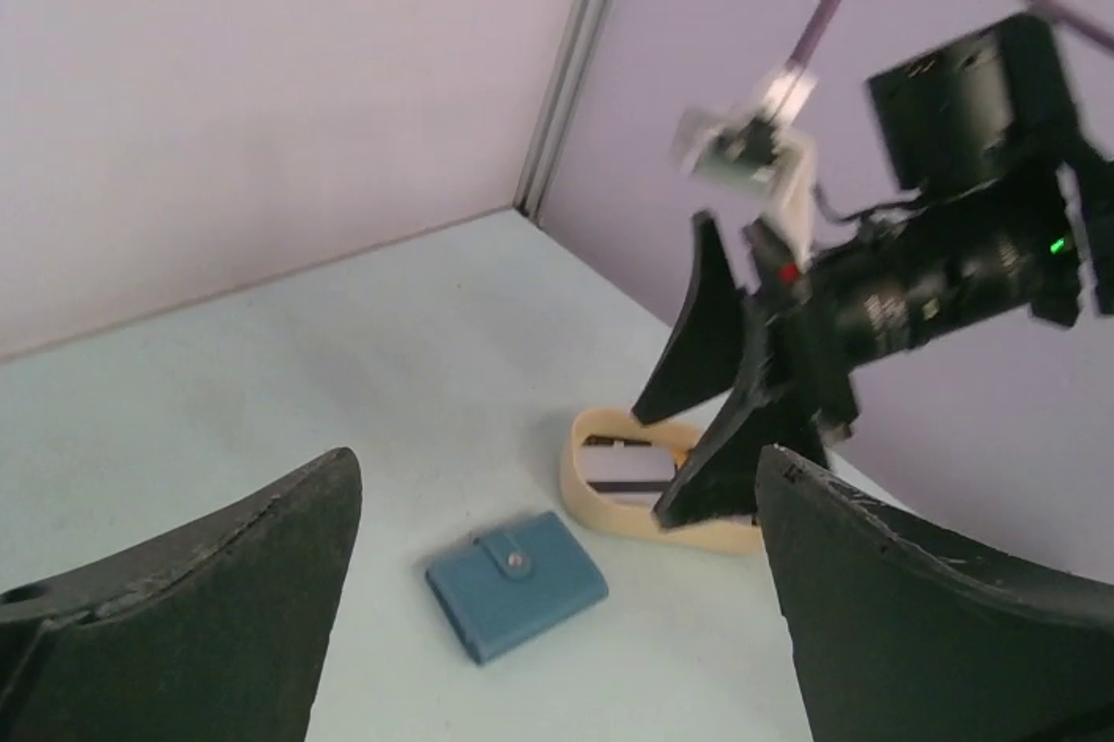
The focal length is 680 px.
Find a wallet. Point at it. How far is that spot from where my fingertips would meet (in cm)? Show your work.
Where the fingertips would meet: pixel (557, 461), depth: about 14.9 cm
Wallet: pixel (517, 582), depth: about 44.6 cm
Forward = object depth - fingertip depth = 44.6 - 14.9 = 29.7 cm
Right of the fingertips: about -2.9 cm
Down from the fingertips: about 11.5 cm
Distance = sqrt(forward^2 + right^2 + down^2) = sqrt(29.7^2 + (-2.9)^2 + 11.5^2) = 32.0 cm
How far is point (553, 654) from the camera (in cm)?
44.3
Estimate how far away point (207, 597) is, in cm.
8.5
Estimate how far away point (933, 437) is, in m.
0.692
